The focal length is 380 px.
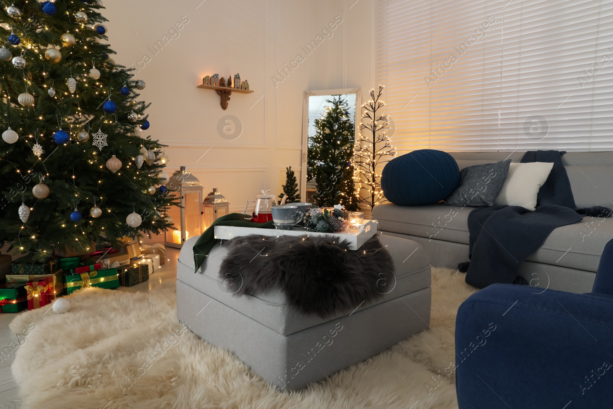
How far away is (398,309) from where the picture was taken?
147 cm

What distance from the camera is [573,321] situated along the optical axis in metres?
0.41

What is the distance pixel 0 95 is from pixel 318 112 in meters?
3.23

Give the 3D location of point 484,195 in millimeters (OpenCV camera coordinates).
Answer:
(1283, -63, 2701)

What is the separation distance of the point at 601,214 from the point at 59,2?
11.3ft

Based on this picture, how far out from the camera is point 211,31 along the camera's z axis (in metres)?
3.89

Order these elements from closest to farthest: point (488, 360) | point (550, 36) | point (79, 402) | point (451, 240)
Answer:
point (488, 360) → point (79, 402) → point (451, 240) → point (550, 36)

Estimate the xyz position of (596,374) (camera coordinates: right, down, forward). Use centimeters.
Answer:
(31, 18, 40)

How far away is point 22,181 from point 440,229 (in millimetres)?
2573

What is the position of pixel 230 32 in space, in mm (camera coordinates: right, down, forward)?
(-818, -1860, 4059)

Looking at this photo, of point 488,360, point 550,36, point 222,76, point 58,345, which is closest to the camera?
point 488,360

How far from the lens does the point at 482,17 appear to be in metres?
3.61

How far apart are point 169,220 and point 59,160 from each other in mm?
787

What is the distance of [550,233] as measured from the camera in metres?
2.05

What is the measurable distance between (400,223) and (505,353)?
250 cm

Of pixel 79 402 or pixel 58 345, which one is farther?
pixel 58 345

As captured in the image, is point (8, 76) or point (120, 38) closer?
point (8, 76)

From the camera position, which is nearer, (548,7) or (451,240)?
(451,240)

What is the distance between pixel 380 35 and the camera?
4.41 meters

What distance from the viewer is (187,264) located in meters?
1.62

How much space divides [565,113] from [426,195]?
1.45 metres

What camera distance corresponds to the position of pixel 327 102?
459cm

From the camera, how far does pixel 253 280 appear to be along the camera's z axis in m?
1.20
